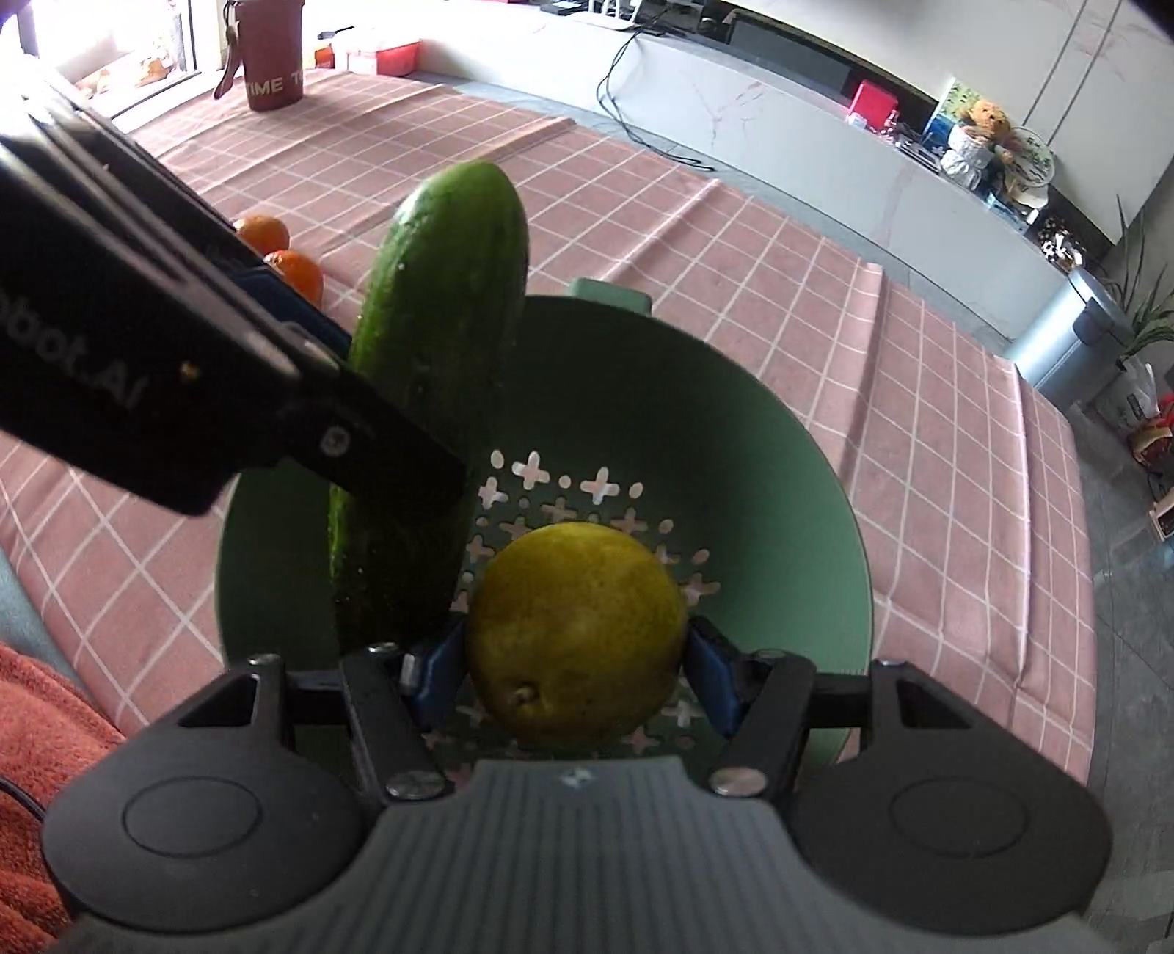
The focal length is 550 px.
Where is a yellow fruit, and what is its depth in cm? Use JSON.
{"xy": [577, 617], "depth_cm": 11.8}
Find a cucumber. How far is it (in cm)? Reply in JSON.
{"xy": [442, 310], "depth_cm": 10.7}
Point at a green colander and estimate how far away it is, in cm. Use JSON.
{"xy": [633, 428], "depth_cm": 23.0}
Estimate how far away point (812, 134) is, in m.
1.216
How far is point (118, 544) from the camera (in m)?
0.195
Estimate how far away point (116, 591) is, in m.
0.185
